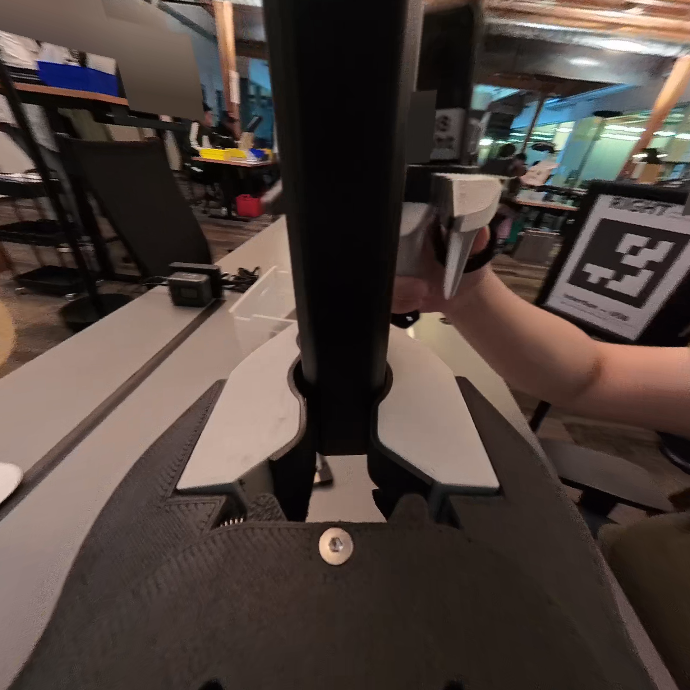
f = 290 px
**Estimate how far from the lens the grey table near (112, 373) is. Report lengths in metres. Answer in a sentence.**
The camera is 0.431 m from the grey table near (112, 373).

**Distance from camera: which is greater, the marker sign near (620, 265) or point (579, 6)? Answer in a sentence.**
Point (579, 6) is further away.

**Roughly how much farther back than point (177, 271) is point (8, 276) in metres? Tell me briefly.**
1.481 m.

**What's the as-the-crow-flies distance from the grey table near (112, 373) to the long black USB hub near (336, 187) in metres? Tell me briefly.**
Straight line: 0.517 m.

